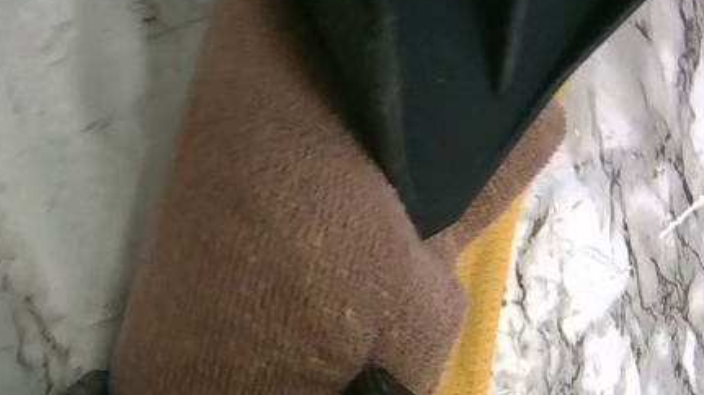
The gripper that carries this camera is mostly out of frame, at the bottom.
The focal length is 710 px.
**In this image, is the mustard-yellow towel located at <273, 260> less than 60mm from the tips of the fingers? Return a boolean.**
true

